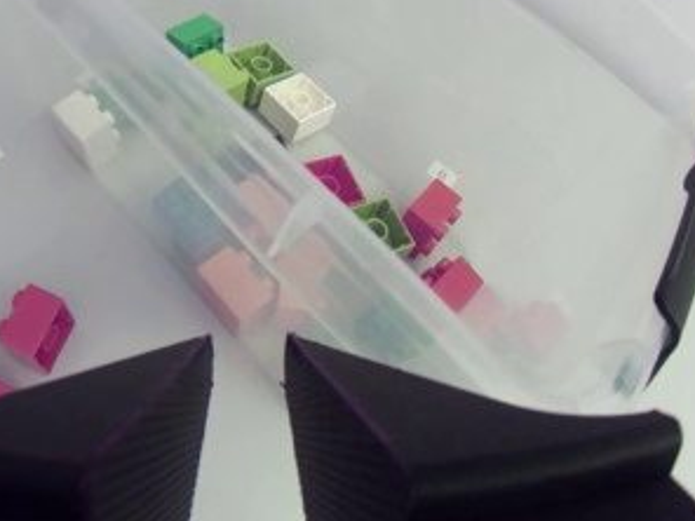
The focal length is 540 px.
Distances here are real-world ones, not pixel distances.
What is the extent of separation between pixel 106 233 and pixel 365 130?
0.163m

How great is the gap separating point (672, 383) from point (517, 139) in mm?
214

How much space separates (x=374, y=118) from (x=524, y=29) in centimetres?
11.2

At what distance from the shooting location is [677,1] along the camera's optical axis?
0.386 metres

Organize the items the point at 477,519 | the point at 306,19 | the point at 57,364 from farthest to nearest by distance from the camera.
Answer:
the point at 306,19 → the point at 57,364 → the point at 477,519

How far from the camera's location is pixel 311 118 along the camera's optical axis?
305mm

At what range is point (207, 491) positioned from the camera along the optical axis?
220mm

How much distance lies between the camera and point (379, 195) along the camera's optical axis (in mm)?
316

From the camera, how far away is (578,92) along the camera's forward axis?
0.225 m

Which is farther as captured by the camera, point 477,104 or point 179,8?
point 179,8

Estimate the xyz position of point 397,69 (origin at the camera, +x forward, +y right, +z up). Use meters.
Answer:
(0.278, 0.030, 0.103)

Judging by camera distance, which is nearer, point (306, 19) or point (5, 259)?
point (5, 259)

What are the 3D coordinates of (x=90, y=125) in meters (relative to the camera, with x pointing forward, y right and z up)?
(0.245, -0.131, 0.069)

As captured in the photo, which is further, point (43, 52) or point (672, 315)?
point (43, 52)

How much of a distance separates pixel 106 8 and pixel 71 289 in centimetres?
17.4

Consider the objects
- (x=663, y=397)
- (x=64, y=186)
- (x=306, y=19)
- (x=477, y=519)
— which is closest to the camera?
(x=477, y=519)

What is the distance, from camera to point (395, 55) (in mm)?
273

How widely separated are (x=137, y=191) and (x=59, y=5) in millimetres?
157

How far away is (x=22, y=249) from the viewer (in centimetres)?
24.1

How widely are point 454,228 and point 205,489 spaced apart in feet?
0.659

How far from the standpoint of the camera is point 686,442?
303 millimetres

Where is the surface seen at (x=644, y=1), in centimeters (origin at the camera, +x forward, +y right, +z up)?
(18.0, 13.0, 10.2)

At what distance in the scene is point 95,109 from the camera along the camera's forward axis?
25.0cm
